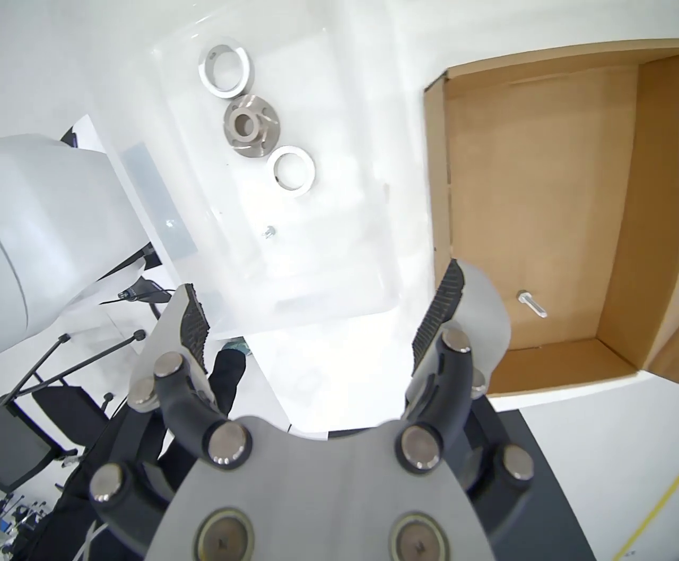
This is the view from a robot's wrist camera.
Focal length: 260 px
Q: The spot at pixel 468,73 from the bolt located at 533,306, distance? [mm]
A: around 247 millimetres
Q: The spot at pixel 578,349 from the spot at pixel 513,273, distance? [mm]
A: around 141 millimetres
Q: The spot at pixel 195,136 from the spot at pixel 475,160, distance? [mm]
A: around 287 millimetres
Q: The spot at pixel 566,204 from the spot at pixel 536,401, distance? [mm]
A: around 296 millimetres
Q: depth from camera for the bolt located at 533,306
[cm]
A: around 27.3 centimetres
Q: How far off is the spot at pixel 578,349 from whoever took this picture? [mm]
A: around 294 millimetres
